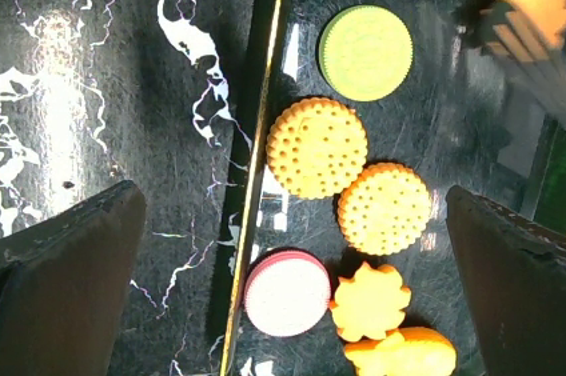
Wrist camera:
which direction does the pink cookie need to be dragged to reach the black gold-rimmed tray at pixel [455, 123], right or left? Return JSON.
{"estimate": "right"}
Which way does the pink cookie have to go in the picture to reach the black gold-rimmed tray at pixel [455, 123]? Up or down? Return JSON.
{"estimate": "up"}
